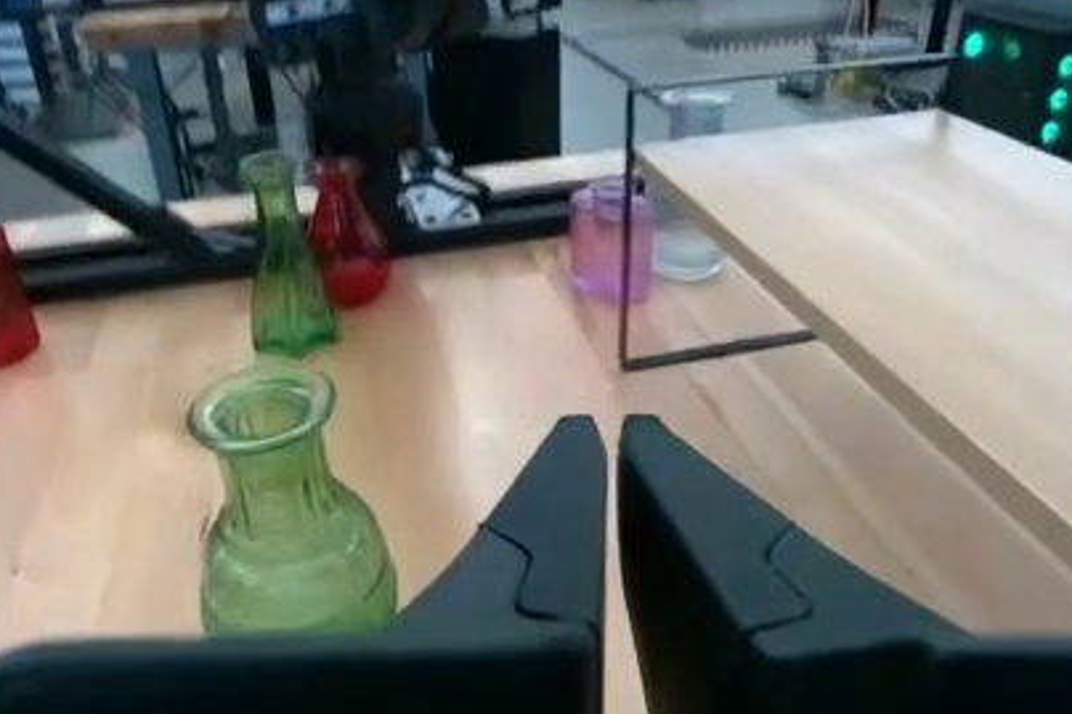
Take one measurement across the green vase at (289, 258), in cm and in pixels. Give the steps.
Physical size: about 13.4 cm
Opposite edges: (283, 153), (296, 357)
Size in the image = sqrt((296 - 283)^2 + (357 - 153)^2) = 204 px
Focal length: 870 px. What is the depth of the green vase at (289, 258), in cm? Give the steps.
Distance from the camera = focal length * physical size / size in the image = 870 * 13.4 / 204 = 57.1 cm
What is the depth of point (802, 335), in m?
0.57
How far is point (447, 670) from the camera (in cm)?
3.6
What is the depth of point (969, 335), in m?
0.30
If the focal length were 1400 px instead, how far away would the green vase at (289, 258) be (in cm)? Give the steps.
Distance from the camera = focal length * physical size / size in the image = 1400 * 13.4 / 204 = 92.0 cm
